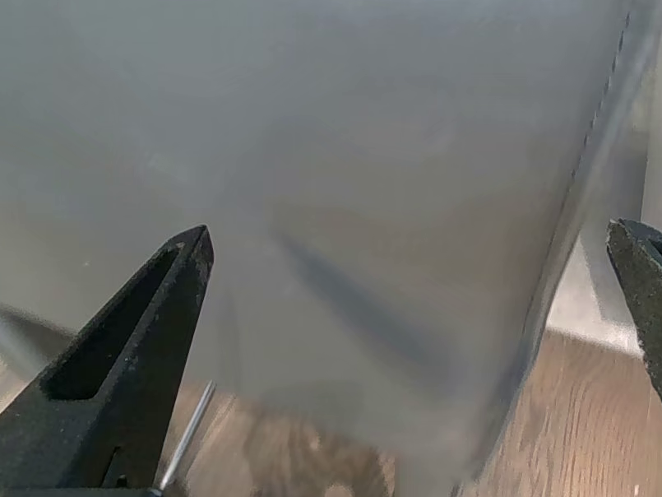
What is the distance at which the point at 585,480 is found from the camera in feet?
2.340

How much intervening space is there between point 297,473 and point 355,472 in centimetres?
8.4

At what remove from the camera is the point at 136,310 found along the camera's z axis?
3.76 inches

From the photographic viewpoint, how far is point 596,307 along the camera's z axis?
88.0cm

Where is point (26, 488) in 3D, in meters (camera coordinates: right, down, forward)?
(-0.035, 0.028, 0.063)

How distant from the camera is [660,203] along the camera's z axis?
77.8cm

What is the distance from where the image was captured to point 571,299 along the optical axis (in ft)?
2.928

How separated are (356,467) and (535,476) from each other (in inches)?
10.09

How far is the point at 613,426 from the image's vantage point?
75.6cm

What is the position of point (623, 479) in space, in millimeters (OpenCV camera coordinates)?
(414, 327, 709)

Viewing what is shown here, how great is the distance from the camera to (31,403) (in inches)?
2.96

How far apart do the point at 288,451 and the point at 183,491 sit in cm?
15.4

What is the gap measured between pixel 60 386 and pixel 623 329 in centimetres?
94.0

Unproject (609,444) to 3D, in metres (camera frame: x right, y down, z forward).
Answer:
(0.410, 0.289, 0.741)

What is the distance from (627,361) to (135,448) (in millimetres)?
903

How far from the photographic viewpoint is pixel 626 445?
73.7 cm

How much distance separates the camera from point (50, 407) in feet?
0.244
